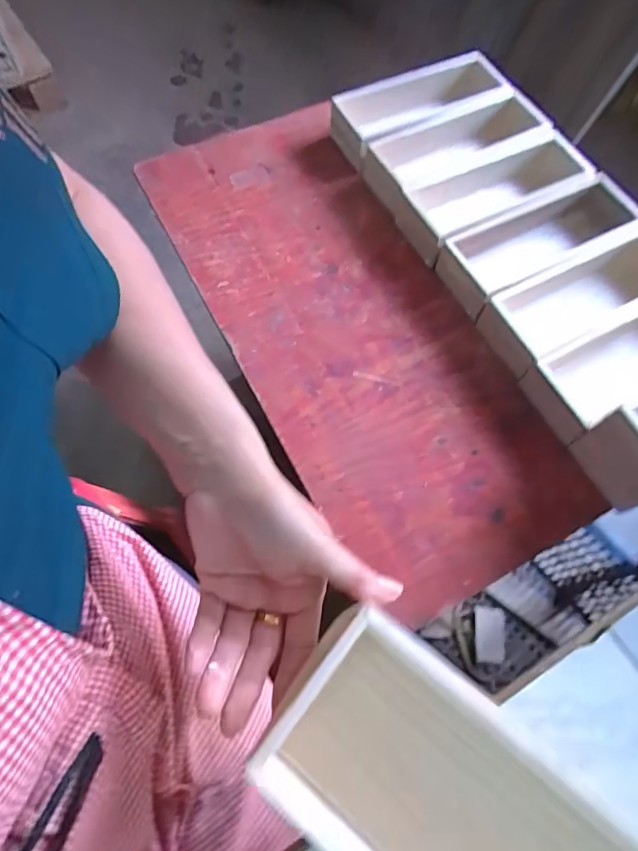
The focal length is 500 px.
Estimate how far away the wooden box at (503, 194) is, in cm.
76.6
